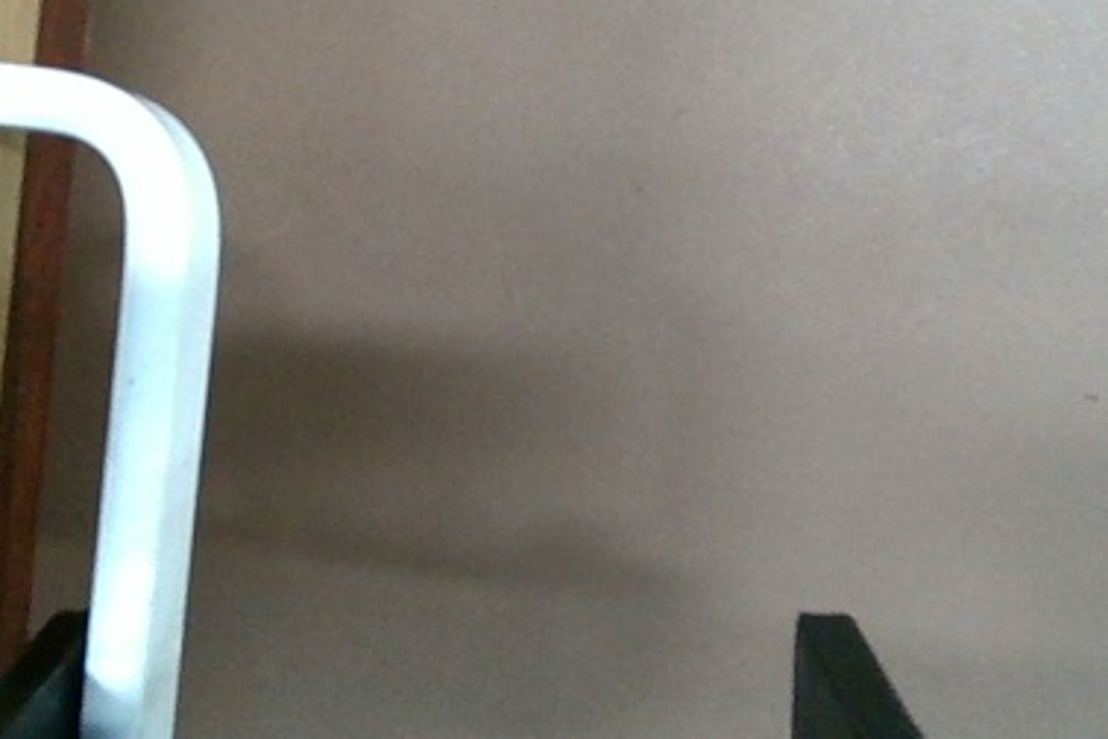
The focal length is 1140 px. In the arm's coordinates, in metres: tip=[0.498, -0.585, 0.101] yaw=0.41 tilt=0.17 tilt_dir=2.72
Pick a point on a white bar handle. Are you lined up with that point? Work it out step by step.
White bar handle: pixel (156, 497)
Going straight down, the gripper lands at: (542, 518)
Gap right in the picture ≈ -0.027 m
Gap up in the picture ≈ 0.033 m
Picture right, in the arm's axes = (cos(yaw), sin(yaw)) = (cos(0.41), sin(0.41)) = (0.917, 0.399)
Picture up, in the arm's axes = (-sin(yaw), cos(yaw)) = (-0.399, 0.917)
Move = gap right × picture right + gap up × picture up = -0.027 × (0.917, 0.399) + 0.033 × (-0.399, 0.917) = (-0.038, 0.019) m
New position = tip + move = (0.498, -0.585) + (-0.038, 0.019) = (0.460, -0.566) m
Distance to move = √((-0.038)² + 0.019²) = 0.042 m
Lined up (within 0.02 m)? 0.042 ≥ 0.02, so no
